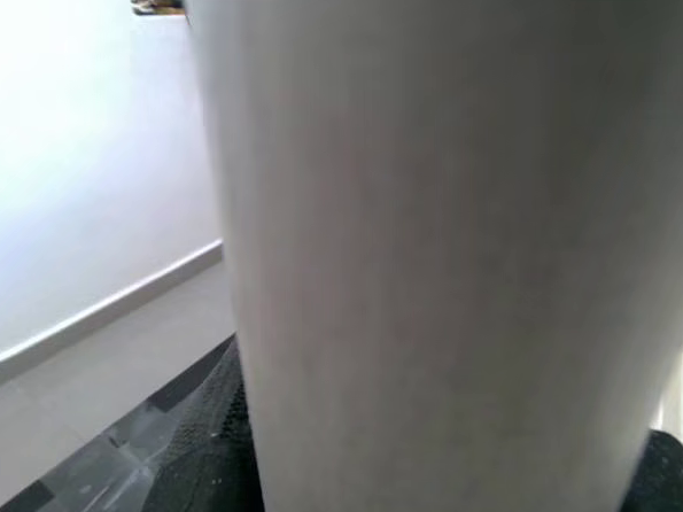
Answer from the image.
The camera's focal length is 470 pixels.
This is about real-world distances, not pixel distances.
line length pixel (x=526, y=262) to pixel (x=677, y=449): 2 inches
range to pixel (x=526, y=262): 2 inches
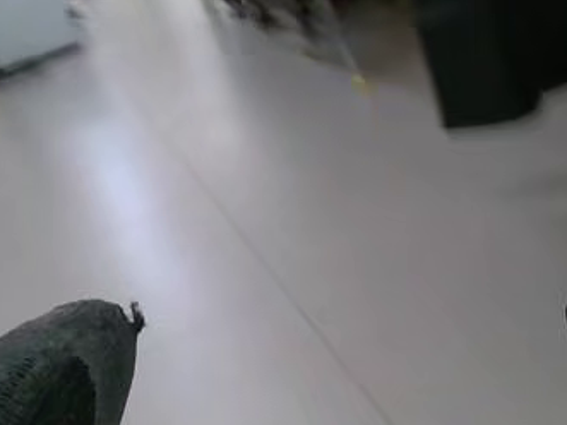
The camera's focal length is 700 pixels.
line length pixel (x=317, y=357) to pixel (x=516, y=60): 20 inches
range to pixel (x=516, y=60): 38 inches
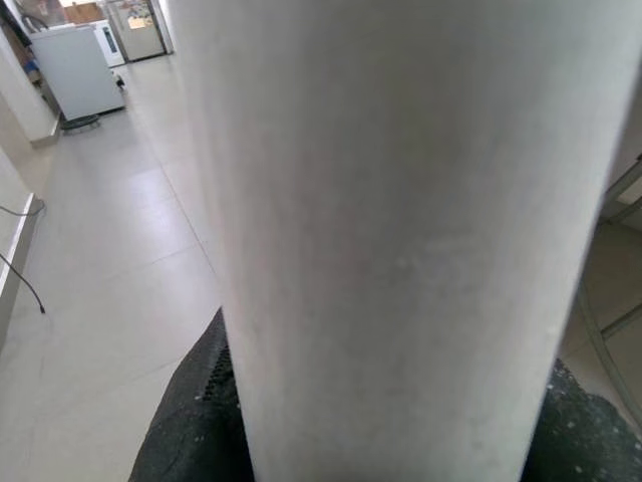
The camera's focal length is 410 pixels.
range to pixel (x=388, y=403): 2 inches
